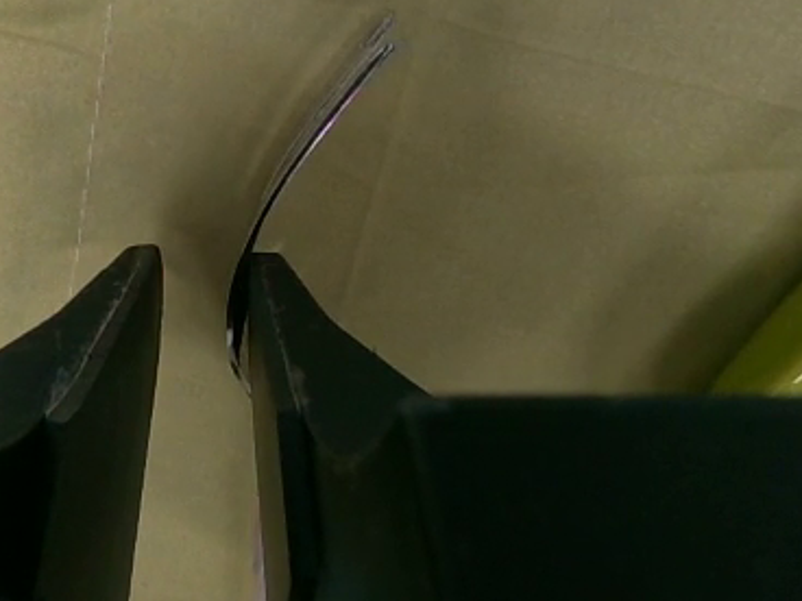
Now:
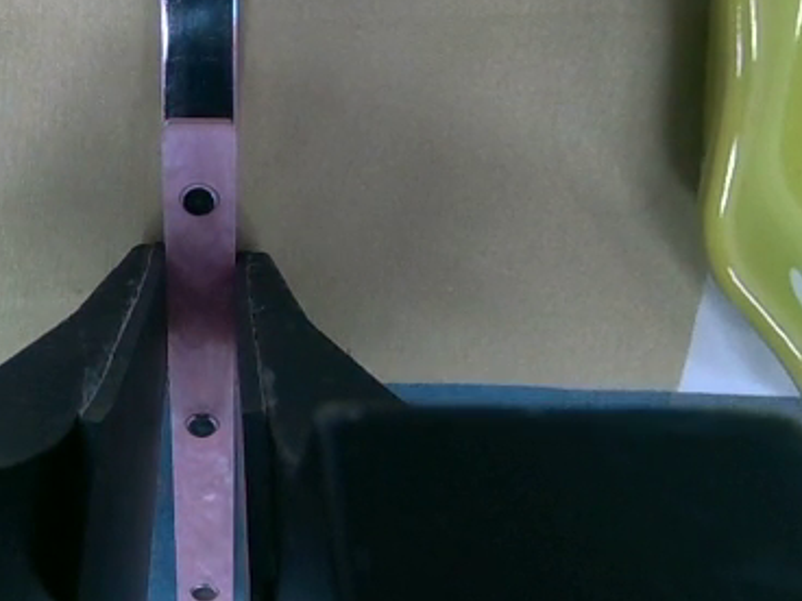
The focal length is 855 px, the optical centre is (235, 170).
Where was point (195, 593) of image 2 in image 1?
out of view
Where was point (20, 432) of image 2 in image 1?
on the gripper
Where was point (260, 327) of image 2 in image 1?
on the gripper
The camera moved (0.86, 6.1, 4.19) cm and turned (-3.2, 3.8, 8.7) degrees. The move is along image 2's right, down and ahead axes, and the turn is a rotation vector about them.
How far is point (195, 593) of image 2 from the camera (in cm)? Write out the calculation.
In image 1: out of view, so can't triangulate
Estimated depth ≈ 16.9 cm
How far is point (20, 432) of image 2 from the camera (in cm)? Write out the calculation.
In image 1: it moves with the camera, so can't triangulate
Estimated depth ≈ 7.1 cm
